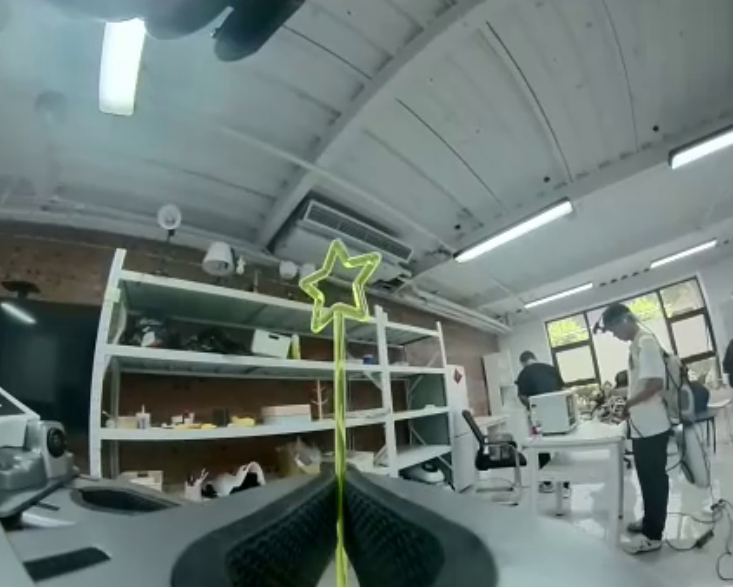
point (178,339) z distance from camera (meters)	1.42
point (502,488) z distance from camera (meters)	2.50
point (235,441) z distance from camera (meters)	1.75
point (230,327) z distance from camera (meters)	2.09
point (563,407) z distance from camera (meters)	1.44
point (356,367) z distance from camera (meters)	2.04
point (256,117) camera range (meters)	1.62
